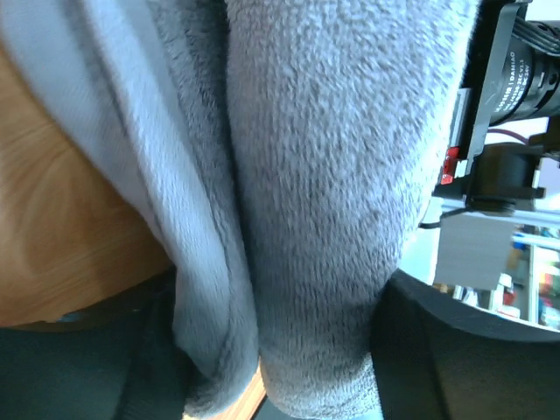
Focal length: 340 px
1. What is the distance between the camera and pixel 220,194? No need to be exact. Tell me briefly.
It's roughly 9 cm from the lens.
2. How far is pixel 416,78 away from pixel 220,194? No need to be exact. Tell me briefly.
5 cm or so.
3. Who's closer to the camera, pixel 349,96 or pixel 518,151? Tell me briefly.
The nearer one is pixel 349,96.
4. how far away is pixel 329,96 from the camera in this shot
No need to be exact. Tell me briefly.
Roughly 7 cm.
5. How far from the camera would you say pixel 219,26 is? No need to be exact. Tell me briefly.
Close to 9 cm.
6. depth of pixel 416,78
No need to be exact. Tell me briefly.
Estimated at 8 cm.
